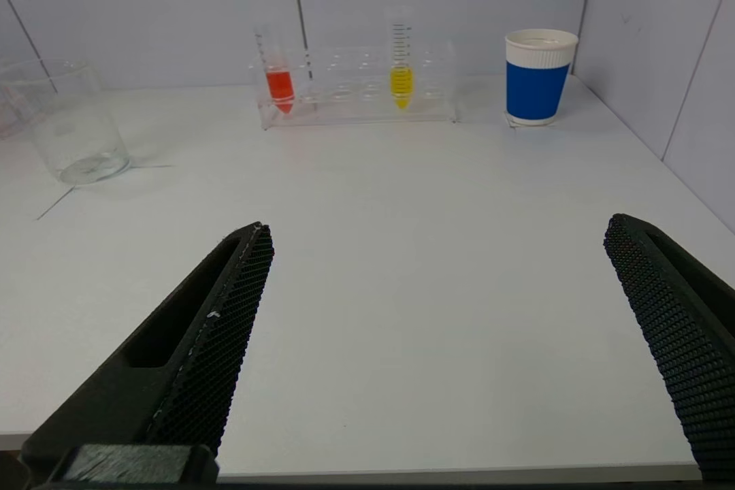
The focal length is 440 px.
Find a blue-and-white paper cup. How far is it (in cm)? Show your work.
Position in the image: (542, 48)
Edges: (542, 28), (542, 124)
Span in the image = 124 − 28 = 96 px
Actual span ≈ 10.8 cm
Depth = focal length × actual span ÷ span in the image = 440 × 10.8 ÷ 96 = 49.5 cm
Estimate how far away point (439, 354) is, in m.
0.264
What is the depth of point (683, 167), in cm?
41.1
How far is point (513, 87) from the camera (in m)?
0.497
